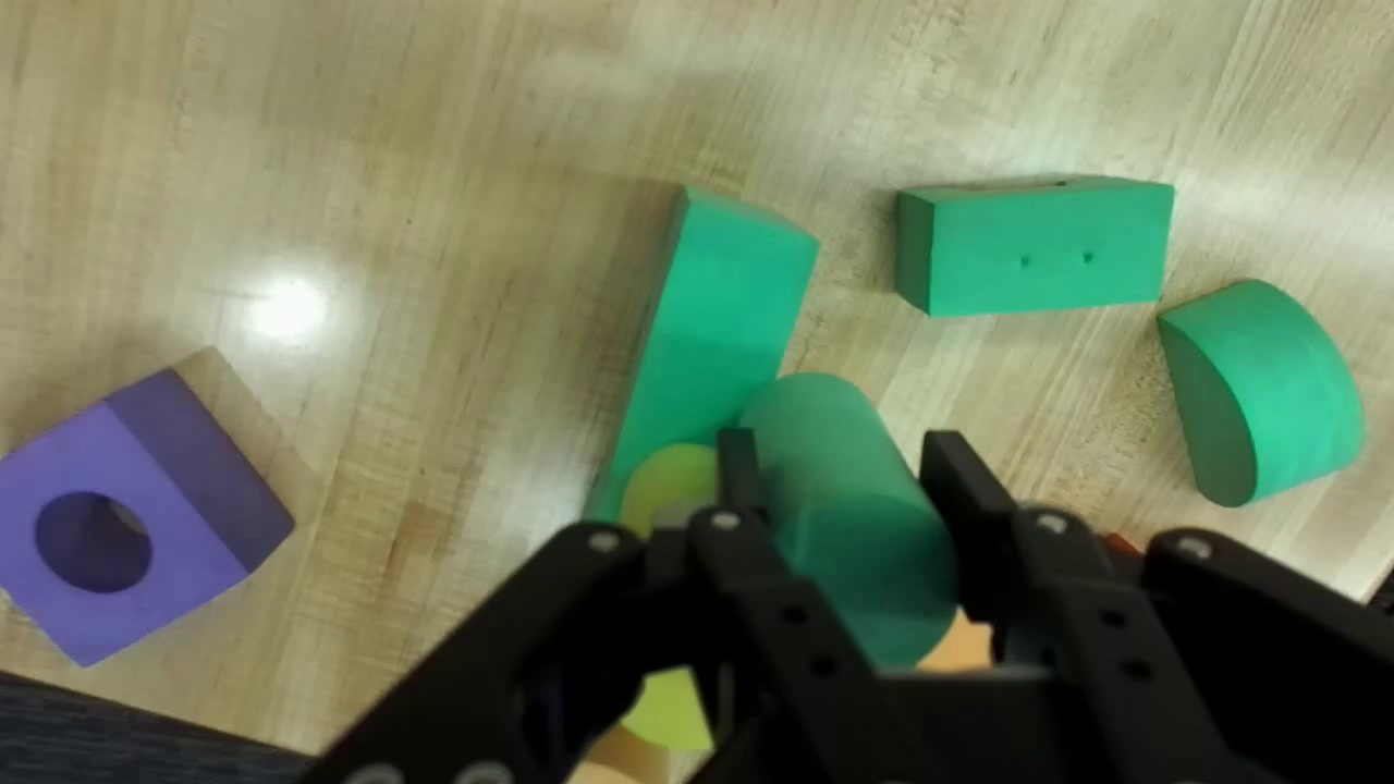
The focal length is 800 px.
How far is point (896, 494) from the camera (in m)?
0.136
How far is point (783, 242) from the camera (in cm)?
20.8
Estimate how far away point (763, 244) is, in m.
0.208
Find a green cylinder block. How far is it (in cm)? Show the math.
Location: (1260, 374)
Edges: (1227, 287), (1293, 485)
Apparent span = sqrt((1293 - 1227)**2 + (485 - 287)**2) = 209 px
Physical span ~ 7.3 cm
Depth = focal length * physical span / apparent span = 800 * 7.3 / 209 = 27.9 cm
